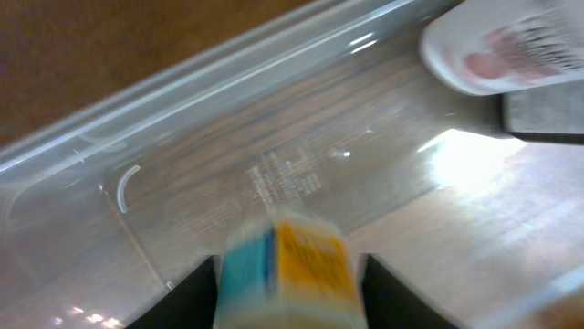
**Question:** distance from camera to the spot at pixel (515, 70)? Tell me briefly.
**Answer:** It's about 147 millimeters away.

**Question:** In this picture, how far from the camera is the spot at pixel (271, 204)? Tell me briefly.
**Answer:** It's 202 millimeters away.

**Question:** What distance is there between the spot at pixel (271, 204) and the spot at pixel (346, 137)? Tell me briefly.
**Answer:** Around 68 millimeters.

**Question:** Give me the depth of the spot at pixel (47, 224). Tell me briefly.
**Answer:** About 185 millimeters from the camera.

